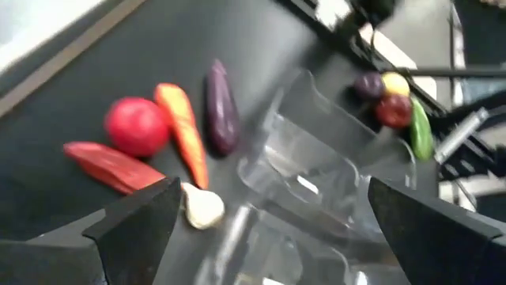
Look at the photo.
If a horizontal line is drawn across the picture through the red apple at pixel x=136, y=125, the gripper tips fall below it.
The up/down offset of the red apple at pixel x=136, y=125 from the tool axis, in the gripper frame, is 22 mm down.
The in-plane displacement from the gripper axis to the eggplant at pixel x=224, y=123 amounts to 55 mm to the left and 42 mm down.
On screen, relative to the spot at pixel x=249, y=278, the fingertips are higher.
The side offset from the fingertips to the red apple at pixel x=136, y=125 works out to 144 mm to the left.
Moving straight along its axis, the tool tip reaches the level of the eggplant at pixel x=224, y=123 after 257 mm.
